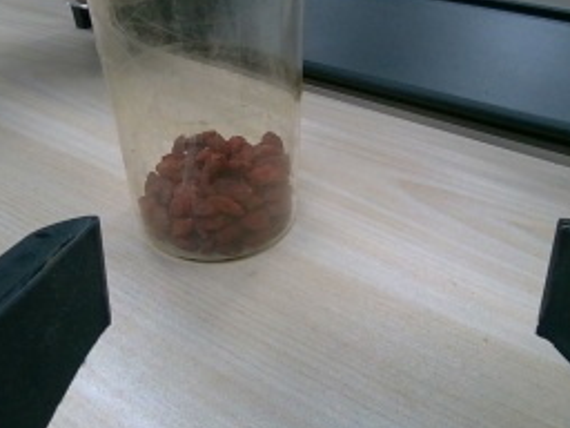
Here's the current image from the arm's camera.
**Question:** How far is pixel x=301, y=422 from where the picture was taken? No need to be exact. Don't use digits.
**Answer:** thirteen centimetres

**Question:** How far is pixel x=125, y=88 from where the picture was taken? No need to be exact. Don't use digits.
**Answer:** fourteen centimetres

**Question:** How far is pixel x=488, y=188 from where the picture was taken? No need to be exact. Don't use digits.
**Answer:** twenty-two centimetres

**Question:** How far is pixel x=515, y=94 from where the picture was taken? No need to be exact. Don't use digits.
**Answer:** twenty-seven centimetres

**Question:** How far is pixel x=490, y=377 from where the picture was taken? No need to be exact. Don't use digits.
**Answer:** fourteen centimetres

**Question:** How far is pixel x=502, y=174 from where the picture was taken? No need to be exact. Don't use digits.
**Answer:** twenty-two centimetres

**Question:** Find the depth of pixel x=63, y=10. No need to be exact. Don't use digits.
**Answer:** forty-one centimetres

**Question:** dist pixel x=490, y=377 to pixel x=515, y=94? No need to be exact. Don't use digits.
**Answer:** nineteen centimetres

